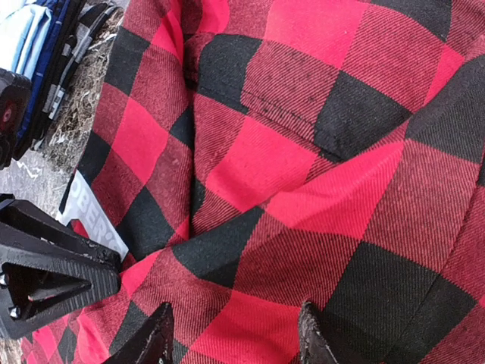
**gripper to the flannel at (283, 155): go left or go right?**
right

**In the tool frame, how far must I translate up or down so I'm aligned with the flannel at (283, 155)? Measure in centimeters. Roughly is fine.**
5 up

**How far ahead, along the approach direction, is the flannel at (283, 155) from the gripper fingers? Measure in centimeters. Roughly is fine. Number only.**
4

